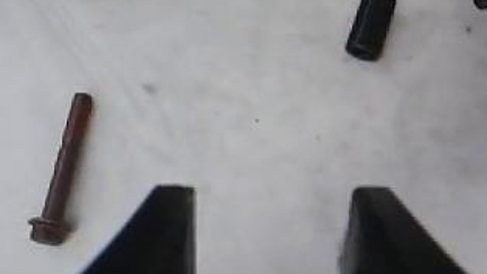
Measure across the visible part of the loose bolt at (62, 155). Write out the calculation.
Physical size ~ 7.2 cm
Edges: (46, 243), (73, 97)
Size in pixels = sqrt((73 - 46)**2 + (243 - 97)**2) = 148 px
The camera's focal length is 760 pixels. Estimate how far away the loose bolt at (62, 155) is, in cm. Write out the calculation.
Depth = focal length * physical size / size in pixels = 760 * 7.2 / 148 = 37.0 cm
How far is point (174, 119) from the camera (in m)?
0.384
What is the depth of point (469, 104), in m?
0.373
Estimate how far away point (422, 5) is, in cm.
39.7
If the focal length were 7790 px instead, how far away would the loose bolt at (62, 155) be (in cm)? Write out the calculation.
Depth = focal length * physical size / size in pixels = 7790 * 7.2 / 148 = 379.0 cm
